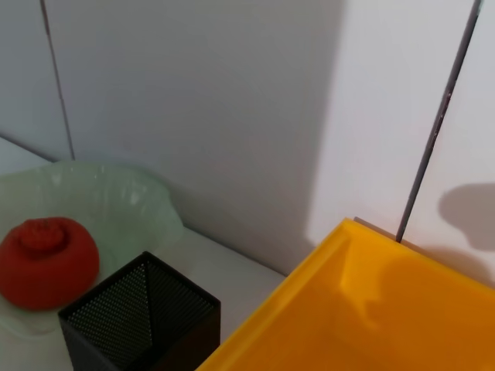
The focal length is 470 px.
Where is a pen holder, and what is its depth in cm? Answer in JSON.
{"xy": [140, 320], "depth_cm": 35.6}
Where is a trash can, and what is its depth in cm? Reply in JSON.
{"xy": [348, 309], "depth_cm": 40.2}
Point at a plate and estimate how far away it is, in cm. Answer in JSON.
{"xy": [116, 200], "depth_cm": 50.0}
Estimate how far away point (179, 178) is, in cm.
49.0
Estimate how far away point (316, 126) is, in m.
0.370
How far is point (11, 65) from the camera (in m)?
0.555
